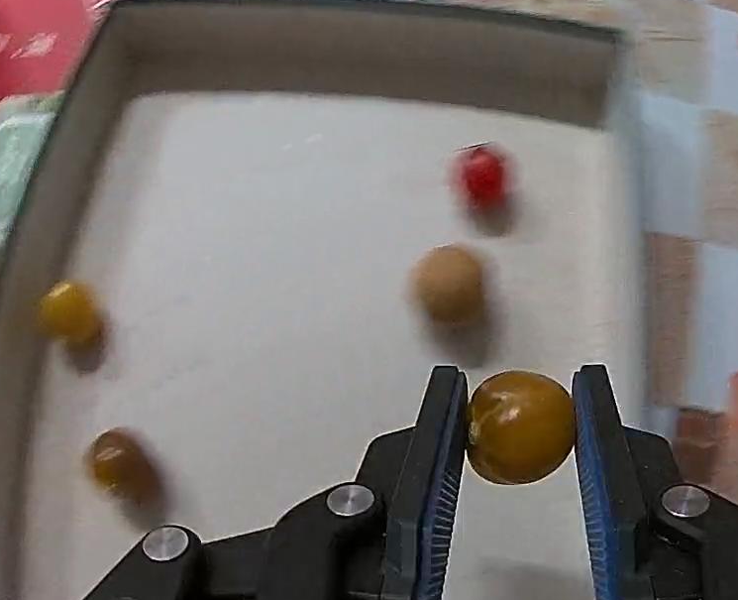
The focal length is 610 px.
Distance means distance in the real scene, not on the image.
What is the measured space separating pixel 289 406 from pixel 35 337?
10.5 centimetres

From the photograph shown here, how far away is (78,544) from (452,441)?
0.162 metres

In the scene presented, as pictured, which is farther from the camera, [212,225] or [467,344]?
[212,225]

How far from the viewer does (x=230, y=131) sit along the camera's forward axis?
230 millimetres

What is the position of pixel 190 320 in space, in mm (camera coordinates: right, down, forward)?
(-62, 8, 206)

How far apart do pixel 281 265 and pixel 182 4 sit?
0.113 meters

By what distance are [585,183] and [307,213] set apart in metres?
0.101

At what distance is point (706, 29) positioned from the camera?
22.7cm

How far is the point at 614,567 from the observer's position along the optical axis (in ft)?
0.215

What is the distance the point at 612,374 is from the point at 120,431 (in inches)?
6.17

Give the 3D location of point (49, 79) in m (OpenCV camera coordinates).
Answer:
(-0.323, -0.194, 0.509)

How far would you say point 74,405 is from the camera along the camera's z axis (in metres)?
0.202

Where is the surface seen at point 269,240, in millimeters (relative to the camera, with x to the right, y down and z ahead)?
(-35, -20, 213)

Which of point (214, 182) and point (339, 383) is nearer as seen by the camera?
point (339, 383)

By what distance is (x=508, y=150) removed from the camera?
216mm

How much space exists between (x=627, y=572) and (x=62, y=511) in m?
0.194

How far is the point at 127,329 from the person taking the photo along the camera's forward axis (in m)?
0.208

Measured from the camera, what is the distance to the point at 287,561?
0.225ft

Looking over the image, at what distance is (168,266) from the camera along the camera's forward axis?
8.42 inches

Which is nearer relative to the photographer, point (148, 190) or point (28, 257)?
point (28, 257)

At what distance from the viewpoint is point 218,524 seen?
0.184m
